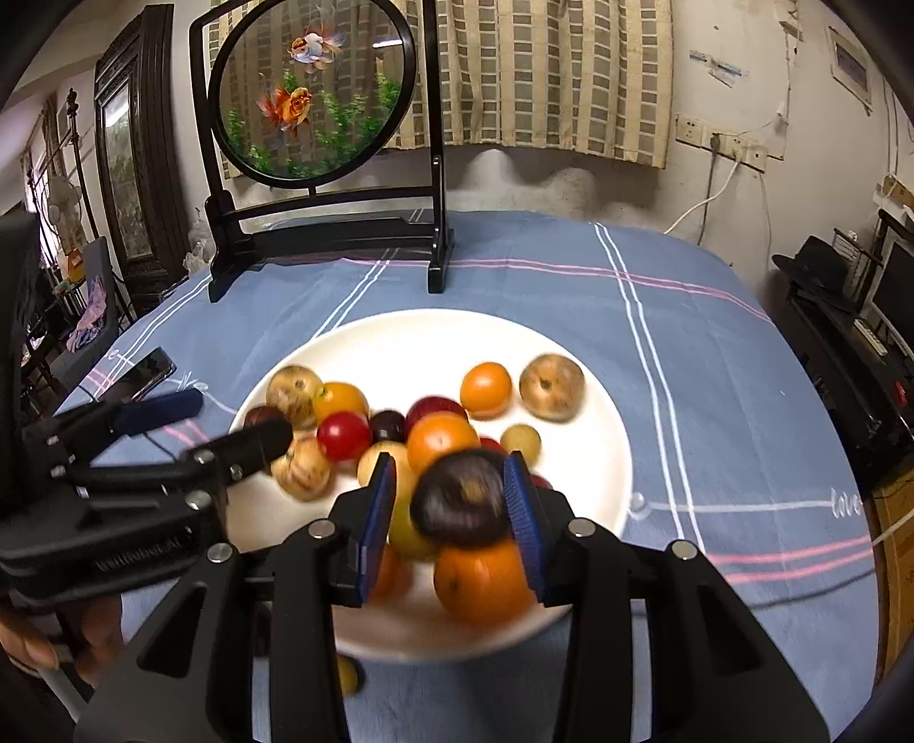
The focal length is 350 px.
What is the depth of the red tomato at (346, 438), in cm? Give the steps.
True size ≈ 2.8 cm
Edges: (334, 413), (355, 458)
Apparent size = √((355 − 334)² + (458 − 413)²) = 50 px
Distance = focal length × true size ÷ apparent size = 350 × 2.8 ÷ 50 = 19.6 cm
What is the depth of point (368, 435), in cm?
19.2
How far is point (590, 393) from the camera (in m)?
0.223
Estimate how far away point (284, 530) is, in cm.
17.9
